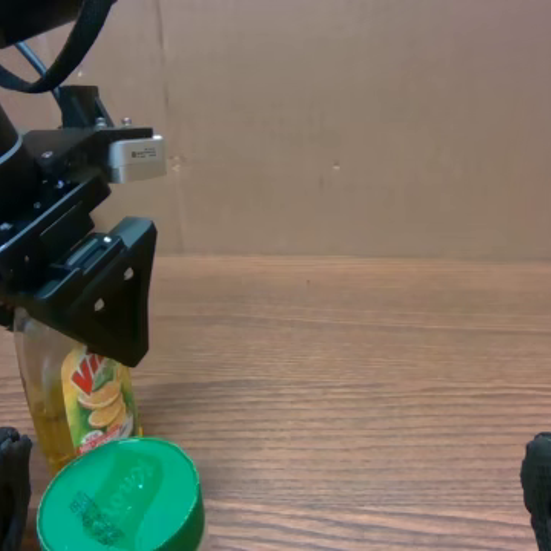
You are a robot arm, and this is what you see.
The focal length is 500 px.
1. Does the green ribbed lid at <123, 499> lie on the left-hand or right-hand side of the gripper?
Left.
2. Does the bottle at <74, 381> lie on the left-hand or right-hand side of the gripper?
Left.
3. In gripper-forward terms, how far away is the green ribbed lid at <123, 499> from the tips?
7.6 centimetres.
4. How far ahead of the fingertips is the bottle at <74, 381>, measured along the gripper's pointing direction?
14.8 centimetres.
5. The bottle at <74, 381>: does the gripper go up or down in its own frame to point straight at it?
Down.
